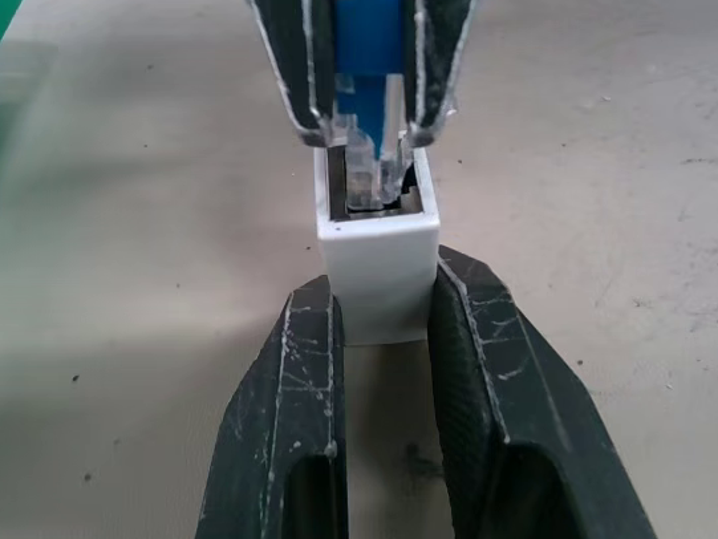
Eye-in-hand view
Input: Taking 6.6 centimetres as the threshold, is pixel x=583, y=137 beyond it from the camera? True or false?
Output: true
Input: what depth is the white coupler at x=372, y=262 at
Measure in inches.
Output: 3.2 inches
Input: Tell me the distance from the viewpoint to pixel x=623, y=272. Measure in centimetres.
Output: 10.5 centimetres
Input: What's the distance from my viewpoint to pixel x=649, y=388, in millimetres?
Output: 94 millimetres
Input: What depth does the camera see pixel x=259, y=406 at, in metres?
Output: 0.065 metres
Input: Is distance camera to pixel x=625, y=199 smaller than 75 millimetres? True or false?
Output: false
